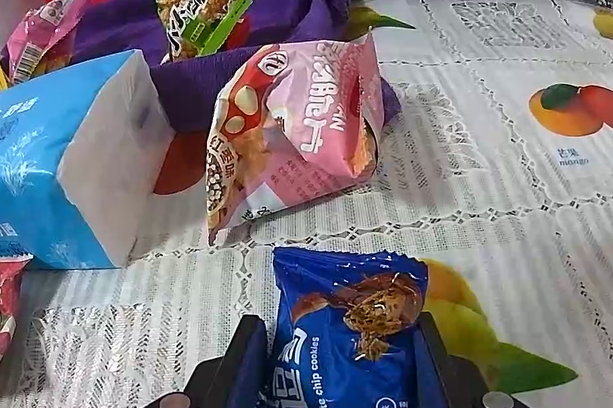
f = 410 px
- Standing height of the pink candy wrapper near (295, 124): 6 cm
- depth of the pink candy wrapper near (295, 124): 13 cm
